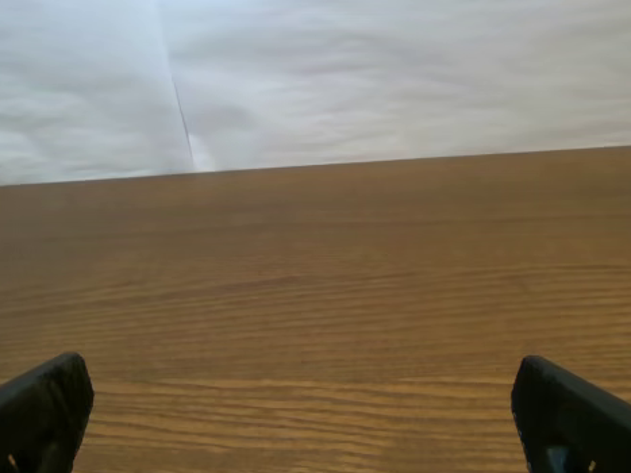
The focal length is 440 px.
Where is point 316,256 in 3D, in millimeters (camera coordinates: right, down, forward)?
(1, 20, 444)

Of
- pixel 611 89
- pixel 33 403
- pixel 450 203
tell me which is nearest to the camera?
pixel 33 403

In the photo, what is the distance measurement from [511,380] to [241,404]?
0.604ft

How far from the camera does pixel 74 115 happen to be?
24.26 inches

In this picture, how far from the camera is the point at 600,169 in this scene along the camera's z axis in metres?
0.549

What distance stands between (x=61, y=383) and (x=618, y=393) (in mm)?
323

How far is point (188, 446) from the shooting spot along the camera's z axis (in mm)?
274

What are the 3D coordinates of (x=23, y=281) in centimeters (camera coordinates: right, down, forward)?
(-30.4, 4.7, 44.7)

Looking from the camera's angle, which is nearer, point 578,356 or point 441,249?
point 578,356

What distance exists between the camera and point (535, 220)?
46.3 centimetres

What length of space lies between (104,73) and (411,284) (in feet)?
1.594

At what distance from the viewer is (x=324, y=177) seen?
59.7 cm

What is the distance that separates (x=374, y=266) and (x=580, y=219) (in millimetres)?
221

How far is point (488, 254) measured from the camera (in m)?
0.423

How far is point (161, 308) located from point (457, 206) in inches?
13.11

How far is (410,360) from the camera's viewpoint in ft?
1.057

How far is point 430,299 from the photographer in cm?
37.6

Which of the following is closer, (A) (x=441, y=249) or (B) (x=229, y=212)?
(A) (x=441, y=249)

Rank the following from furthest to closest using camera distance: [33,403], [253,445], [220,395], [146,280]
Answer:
[146,280] → [220,395] → [253,445] → [33,403]

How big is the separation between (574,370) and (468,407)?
82 millimetres

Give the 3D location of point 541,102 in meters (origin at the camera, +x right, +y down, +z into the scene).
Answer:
(0.285, -0.170, 0.571)

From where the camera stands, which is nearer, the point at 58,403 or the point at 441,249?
the point at 58,403

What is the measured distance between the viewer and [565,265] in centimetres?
40.0
